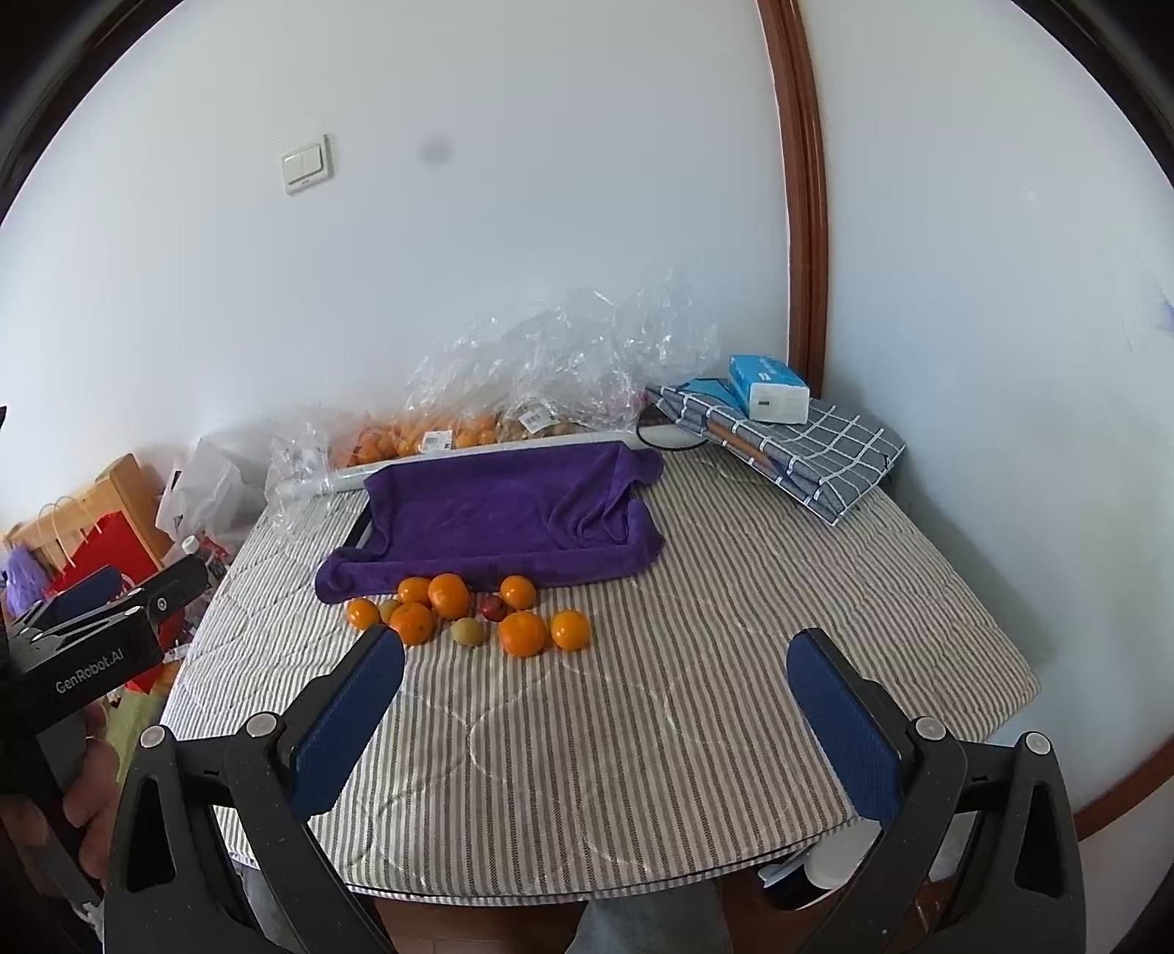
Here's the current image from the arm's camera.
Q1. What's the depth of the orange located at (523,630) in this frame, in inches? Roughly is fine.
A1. It's 14 in away.

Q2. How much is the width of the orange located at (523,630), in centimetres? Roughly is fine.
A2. 4 cm or so.

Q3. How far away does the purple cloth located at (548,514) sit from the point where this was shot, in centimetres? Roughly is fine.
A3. The camera is 51 cm from the purple cloth located at (548,514).

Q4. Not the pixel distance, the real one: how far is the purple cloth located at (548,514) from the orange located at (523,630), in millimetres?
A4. Looks like 174 mm.

